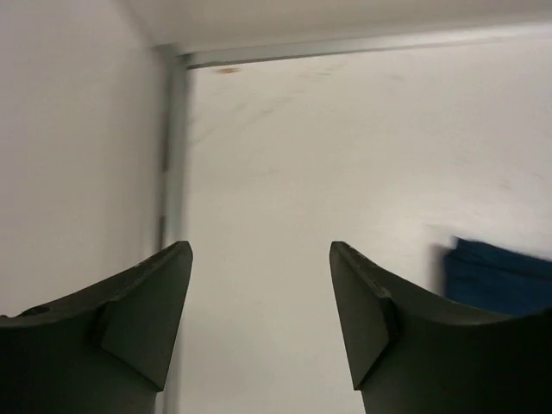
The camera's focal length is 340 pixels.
Work out how far the surface at 408,260 is from the camera's viewpoint. Use metres. Just the number.
0.422
So how far is the surface at 186,401 from the surface at 440,219 in metres? Just the number.
0.397
Compute the depth of the surface at 186,401 in camera coordinates. Use metres. Just the number.
0.424
Depth of the surface at 431,122 from the viewer in metres? Just the number.
0.453
Please estimate how far the surface at 408,260 lies from the surface at 431,122. Use metres. Just the number.
0.189
